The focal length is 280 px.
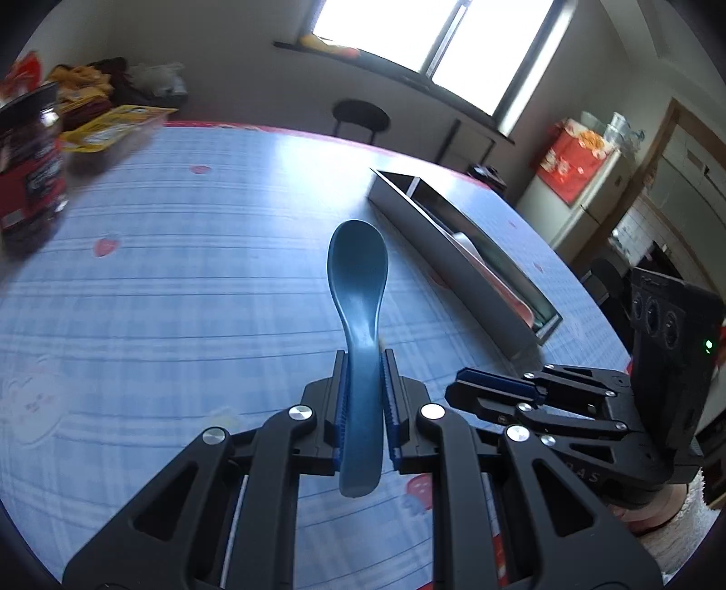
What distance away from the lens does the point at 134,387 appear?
10.7cm

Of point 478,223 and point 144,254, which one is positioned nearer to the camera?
point 144,254

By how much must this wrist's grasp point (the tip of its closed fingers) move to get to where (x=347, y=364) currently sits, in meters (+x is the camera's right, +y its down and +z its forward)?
(-0.006, -0.005, -0.020)

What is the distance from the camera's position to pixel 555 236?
5.012 ft

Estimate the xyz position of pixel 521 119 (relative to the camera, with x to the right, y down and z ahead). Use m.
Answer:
(1.046, -1.135, 1.365)

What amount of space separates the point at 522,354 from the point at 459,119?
1510 mm

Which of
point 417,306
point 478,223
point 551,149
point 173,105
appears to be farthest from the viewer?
point 551,149

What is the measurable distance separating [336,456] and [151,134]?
46.9cm

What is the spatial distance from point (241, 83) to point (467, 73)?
1.254 m

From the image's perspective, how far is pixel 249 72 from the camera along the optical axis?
795 millimetres

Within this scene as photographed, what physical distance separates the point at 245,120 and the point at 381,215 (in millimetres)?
1023

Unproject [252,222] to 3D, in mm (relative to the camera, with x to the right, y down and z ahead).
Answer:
(-101, -63, 238)

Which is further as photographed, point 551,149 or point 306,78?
point 551,149

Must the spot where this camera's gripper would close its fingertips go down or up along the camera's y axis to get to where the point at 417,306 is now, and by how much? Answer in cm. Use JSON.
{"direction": "up", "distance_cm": 2.1}

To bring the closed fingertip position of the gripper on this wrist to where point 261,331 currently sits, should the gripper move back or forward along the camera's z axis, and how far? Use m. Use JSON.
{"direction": "forward", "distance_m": 0.037}

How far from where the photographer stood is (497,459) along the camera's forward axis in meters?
0.063

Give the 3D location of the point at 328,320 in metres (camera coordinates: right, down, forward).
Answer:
(-0.024, 0.021, 0.195)

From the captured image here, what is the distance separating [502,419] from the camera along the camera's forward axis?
0.121 m

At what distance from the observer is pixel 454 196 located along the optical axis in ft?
1.695

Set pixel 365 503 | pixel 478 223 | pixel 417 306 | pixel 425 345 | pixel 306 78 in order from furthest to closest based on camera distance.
pixel 306 78 > pixel 478 223 > pixel 417 306 > pixel 425 345 > pixel 365 503

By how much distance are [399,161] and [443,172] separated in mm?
147

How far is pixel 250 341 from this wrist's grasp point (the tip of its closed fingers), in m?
0.075

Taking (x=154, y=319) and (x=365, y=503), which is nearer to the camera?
(x=365, y=503)

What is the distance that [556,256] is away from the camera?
0.564 meters

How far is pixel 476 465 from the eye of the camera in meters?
0.055

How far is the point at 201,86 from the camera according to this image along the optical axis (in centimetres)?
75.0

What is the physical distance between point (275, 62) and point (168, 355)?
3.918 feet
